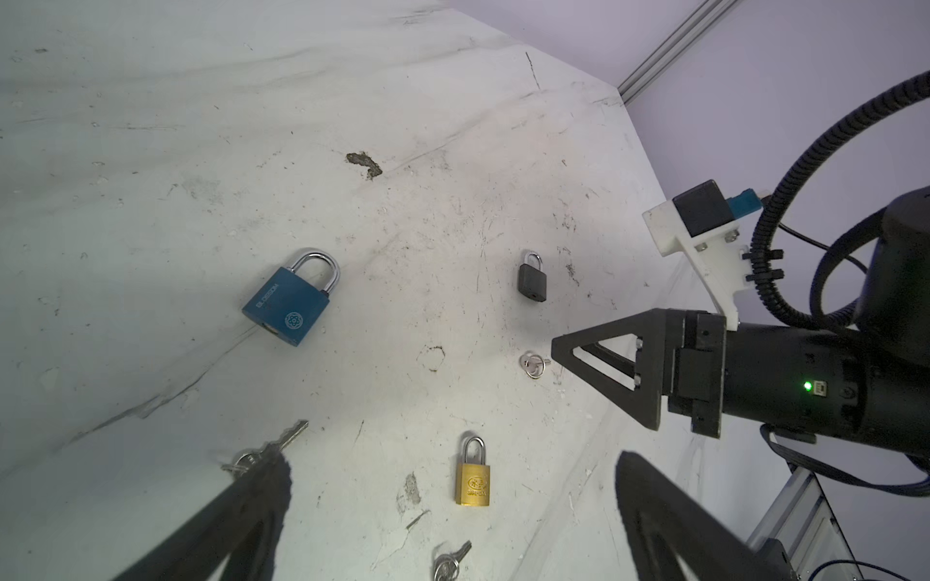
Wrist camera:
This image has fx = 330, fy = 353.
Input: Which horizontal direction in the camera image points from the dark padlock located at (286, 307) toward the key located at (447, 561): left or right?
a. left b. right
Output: b
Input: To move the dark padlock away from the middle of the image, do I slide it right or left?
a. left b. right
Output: a
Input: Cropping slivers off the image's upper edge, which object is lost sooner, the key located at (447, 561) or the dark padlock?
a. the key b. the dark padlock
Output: b
